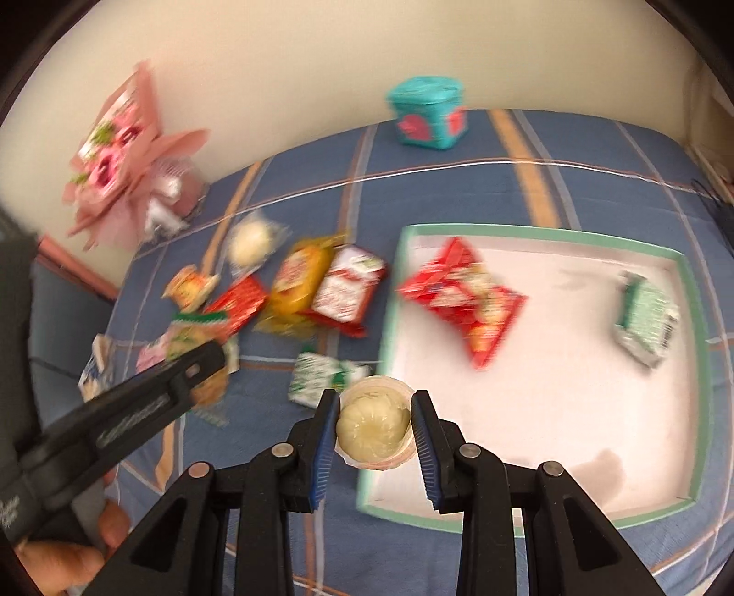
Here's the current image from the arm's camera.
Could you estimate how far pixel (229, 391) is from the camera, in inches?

Roughly 10.5 in

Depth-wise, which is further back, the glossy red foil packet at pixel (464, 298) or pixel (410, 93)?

Pixel (410, 93)

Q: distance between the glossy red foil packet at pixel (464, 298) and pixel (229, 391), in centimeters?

Roughly 24.6 cm

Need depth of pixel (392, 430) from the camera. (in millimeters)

Roughly 106 mm

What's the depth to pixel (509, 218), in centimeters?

Roughly 23.7 cm

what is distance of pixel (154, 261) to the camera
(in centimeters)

Roughly 45.6 cm

